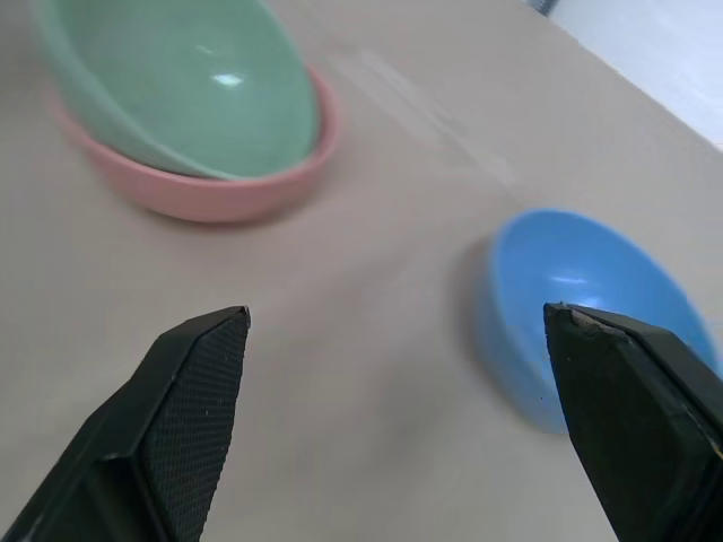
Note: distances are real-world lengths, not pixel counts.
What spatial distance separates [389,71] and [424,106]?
0.049 m

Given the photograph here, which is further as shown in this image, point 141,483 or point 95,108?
point 95,108

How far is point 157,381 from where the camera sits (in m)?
0.065

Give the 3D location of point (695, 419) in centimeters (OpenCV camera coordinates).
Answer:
(4.5, 2.0, 5.8)

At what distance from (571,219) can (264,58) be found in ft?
0.725

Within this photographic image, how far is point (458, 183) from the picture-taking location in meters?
0.350

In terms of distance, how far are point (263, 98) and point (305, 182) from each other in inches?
3.12

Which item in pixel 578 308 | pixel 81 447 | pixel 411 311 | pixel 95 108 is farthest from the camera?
pixel 411 311

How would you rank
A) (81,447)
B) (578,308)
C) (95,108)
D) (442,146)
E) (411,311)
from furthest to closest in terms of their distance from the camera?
(442,146) > (411,311) > (95,108) > (578,308) > (81,447)

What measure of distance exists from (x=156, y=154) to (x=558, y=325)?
0.177 m

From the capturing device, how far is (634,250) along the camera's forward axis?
28.5 cm

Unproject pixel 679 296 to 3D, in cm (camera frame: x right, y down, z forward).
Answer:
(19.8, 1.6, 26.9)

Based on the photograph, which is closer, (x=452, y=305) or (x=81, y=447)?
(x=81, y=447)

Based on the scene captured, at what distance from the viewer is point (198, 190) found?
20.3 cm

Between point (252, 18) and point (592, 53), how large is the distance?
611 mm

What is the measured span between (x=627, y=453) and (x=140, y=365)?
7.7 centimetres

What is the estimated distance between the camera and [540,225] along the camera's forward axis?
277 millimetres

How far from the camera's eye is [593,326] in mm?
81

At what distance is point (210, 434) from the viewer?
0.078 m

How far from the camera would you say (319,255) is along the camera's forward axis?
26.0 cm

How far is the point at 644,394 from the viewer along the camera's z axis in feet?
0.211

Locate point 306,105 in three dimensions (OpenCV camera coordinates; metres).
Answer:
(-0.030, -0.103, 0.276)
